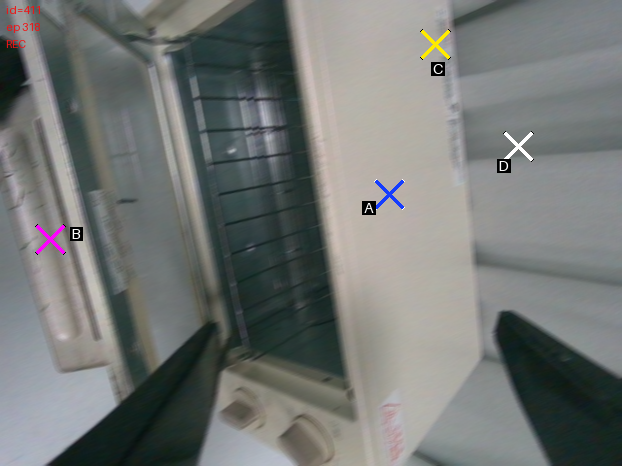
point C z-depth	31.2 centimetres.
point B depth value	17.8 centimetres.
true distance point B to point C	30.4 centimetres.
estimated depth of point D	33.5 centimetres.
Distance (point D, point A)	15.9 centimetres.
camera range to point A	25.8 centimetres.
